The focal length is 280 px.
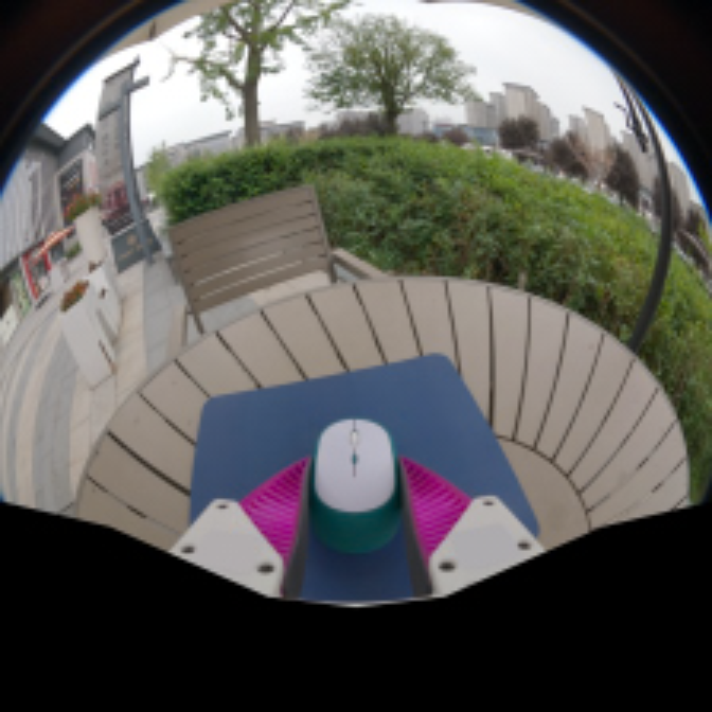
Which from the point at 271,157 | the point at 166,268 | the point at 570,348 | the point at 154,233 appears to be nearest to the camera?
the point at 570,348

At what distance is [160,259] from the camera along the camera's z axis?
3026mm

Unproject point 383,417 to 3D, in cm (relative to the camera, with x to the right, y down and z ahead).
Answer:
(2.3, 5.4, 23.3)

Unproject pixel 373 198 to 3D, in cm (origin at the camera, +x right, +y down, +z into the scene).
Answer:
(13.3, -122.8, 194.2)

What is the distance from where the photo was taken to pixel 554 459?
0.600 feet

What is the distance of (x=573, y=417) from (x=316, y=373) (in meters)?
0.274

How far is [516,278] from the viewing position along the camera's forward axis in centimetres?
134.7

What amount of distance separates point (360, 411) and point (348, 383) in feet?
0.120

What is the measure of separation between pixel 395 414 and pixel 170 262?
277.5 centimetres

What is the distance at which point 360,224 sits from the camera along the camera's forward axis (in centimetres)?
201.7

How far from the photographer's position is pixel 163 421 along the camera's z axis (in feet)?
0.783

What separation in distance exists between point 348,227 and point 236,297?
1609 mm

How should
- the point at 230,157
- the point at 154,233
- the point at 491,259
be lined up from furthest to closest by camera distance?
1. the point at 154,233
2. the point at 230,157
3. the point at 491,259

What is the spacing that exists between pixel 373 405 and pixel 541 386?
0.181 m

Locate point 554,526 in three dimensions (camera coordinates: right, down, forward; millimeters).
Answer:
(154, 133, 139)

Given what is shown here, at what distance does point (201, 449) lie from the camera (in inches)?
8.35

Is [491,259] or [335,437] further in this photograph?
[491,259]

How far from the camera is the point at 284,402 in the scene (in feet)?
0.822

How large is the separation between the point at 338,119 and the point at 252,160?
7.162 ft

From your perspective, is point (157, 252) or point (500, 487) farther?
point (157, 252)

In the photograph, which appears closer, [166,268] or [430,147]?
[430,147]

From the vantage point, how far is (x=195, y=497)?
0.177 meters

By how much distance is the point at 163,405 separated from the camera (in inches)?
10.02
